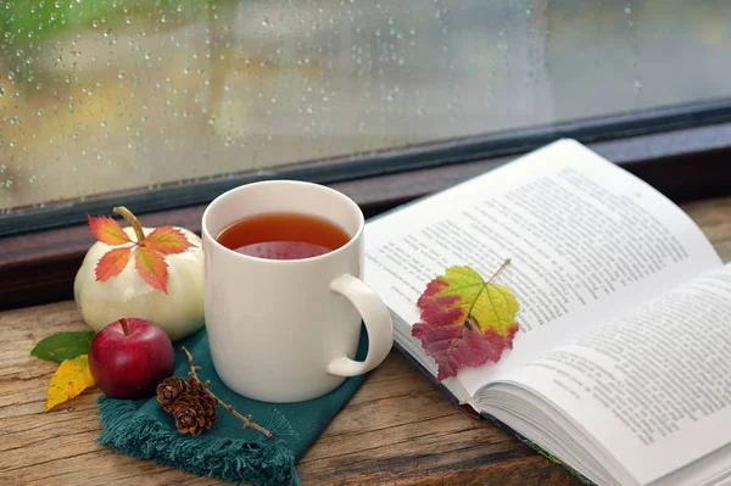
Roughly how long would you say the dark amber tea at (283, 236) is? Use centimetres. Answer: 7
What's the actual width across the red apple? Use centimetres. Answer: 5
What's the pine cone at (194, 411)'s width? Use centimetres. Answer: 2
